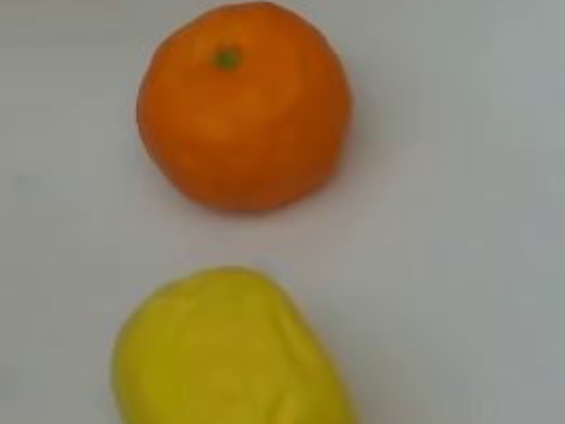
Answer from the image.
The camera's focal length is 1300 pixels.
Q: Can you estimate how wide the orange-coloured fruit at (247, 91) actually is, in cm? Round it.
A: Around 7 cm.
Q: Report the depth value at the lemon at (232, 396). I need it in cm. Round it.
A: Around 35 cm.
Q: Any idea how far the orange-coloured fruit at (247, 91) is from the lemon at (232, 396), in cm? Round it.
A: Around 11 cm.
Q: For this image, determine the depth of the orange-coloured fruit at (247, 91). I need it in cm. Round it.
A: Around 42 cm.
